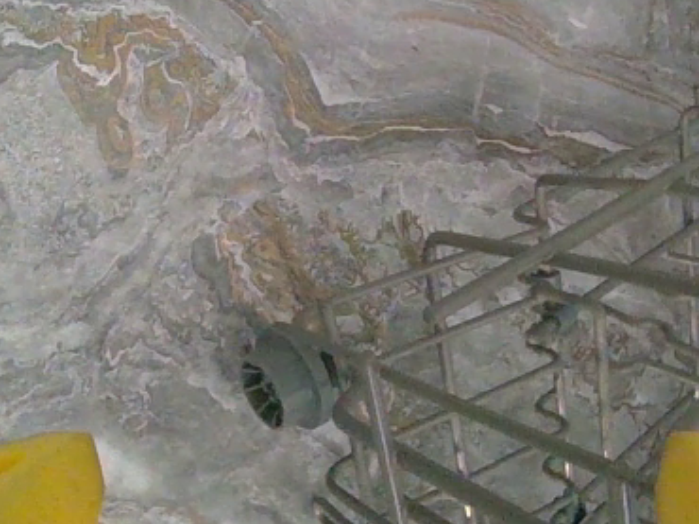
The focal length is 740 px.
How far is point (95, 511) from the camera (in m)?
0.093
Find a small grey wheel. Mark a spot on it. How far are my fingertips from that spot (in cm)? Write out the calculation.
Where the fingertips would meet: at (378, 475), depth ≈ 9.3 cm
Small grey wheel: at (289, 373), depth ≈ 23.0 cm
Forward = object depth - fingertip depth = 23.0 - 9.3 = 13.7 cm
Right of the fingertips ≈ -2.6 cm
Down from the fingertips ≈ 2.0 cm
Distance = √(forward² + right² + down²) = √(13.7² + (-2.6)² + 2.0²) = 14.1 cm
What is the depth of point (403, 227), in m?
0.298
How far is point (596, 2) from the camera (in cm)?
36.3
